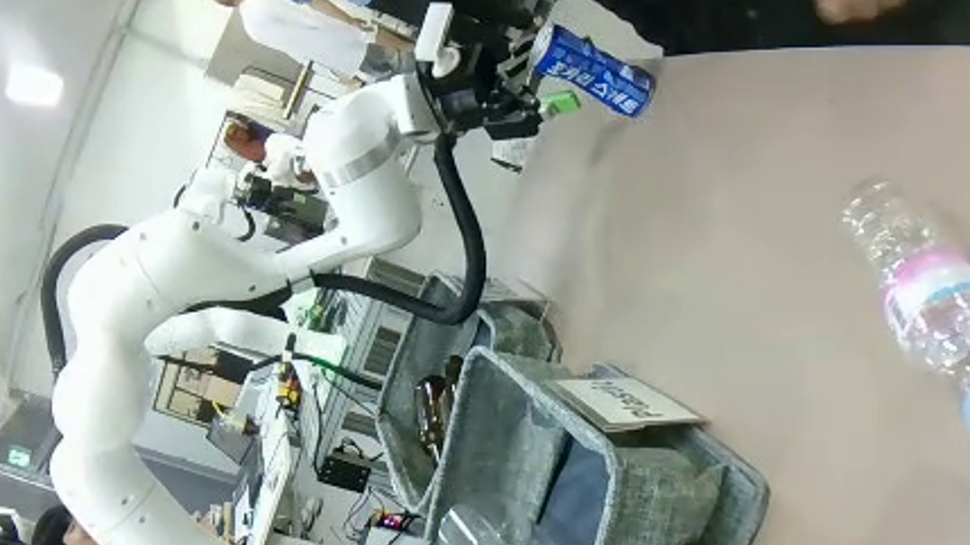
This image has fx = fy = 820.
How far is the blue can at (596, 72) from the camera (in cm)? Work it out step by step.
Physical size ≈ 13.1 cm
Endpoints: (534, 44), (649, 97)
Apparent size = √((649 − 534)² + (97 − 44)²) = 127 px
Distance from the camera = focal length × physical size ÷ apparent size = 820 × 13.1 ÷ 127 = 84.6 cm
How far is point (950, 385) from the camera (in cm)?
39.7
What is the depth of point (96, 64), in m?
4.612
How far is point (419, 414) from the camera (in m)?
1.024
